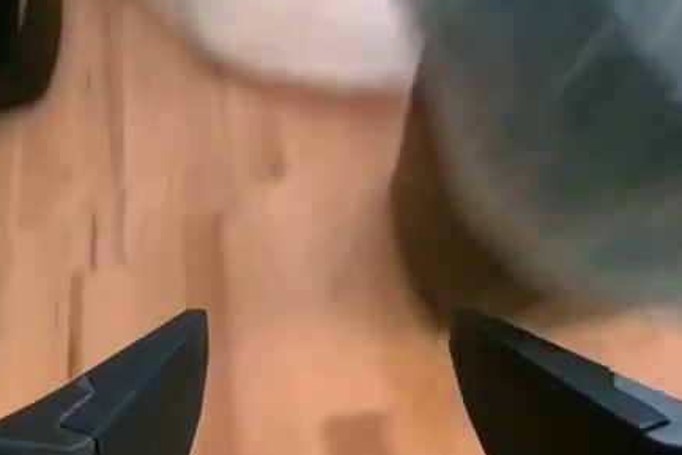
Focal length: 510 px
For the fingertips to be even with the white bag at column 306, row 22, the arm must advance 12.7 inches.
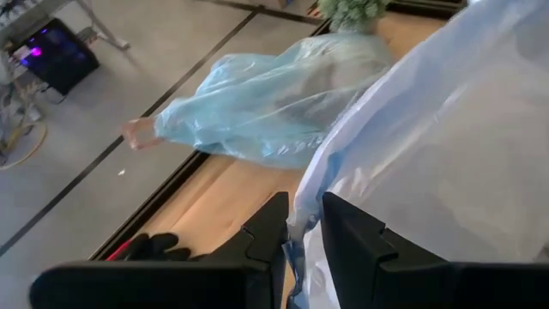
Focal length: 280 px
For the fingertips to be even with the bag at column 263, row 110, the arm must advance 13.6 inches.
